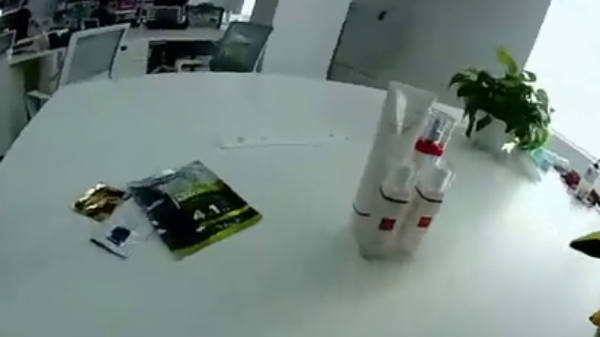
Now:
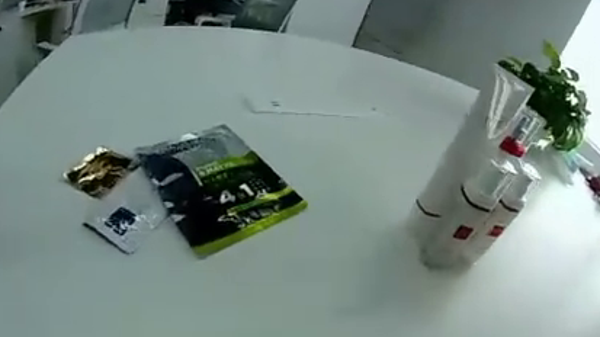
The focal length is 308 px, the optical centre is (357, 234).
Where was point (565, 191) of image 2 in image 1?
[532, 187]
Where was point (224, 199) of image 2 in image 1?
[196, 217]
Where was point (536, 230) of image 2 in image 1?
[490, 224]
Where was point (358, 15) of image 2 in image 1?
[329, 45]
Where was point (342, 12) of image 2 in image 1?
[314, 44]
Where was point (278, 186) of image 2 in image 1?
[239, 205]
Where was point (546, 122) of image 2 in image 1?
[507, 125]
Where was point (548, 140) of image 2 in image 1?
[514, 142]
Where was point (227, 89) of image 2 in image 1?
[201, 130]
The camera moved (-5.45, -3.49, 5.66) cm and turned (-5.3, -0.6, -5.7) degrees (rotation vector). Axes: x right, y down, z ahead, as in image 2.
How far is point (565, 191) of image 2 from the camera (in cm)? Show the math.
Match in image 1: (532, 187)
Lens distortion: too large to triangulate
Estimated depth ≈ 76.0 cm
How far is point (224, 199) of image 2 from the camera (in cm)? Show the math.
Match in image 1: (196, 217)
Lens distortion: too large to triangulate
Estimated depth ≈ 25.0 cm
